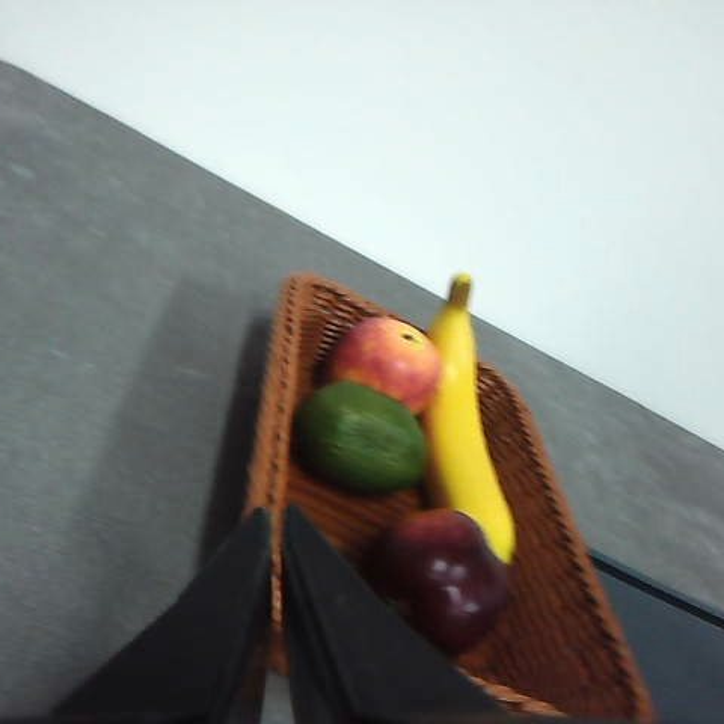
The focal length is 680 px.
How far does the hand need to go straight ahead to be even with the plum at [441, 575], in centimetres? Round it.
That'd be 14 cm.
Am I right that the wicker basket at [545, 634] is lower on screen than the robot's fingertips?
Yes.
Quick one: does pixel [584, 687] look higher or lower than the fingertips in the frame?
Pixel [584, 687] is lower in the frame.
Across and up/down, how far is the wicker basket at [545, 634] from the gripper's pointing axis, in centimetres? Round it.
It's 13 cm to the right and 17 cm down in the gripper's frame.
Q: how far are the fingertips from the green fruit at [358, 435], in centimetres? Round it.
approx 24 cm
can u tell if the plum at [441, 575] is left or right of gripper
That's right.
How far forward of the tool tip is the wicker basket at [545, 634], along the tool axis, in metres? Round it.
Estimated 0.17 m.
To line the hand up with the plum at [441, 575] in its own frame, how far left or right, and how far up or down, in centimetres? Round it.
The sideways and vertical offset from the gripper's axis to the plum at [441, 575] is 7 cm to the right and 12 cm down.
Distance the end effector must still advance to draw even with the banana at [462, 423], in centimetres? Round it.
Approx. 29 cm.
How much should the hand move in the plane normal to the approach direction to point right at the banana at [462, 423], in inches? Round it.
Aligning the claw with the banana at [462, 423] in the gripper's frame takes 5 in to the right and 5 in down.
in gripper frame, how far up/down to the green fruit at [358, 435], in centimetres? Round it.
In the gripper's frame, the vertical correction needed to align with the green fruit at [358, 435] is 9 cm down.
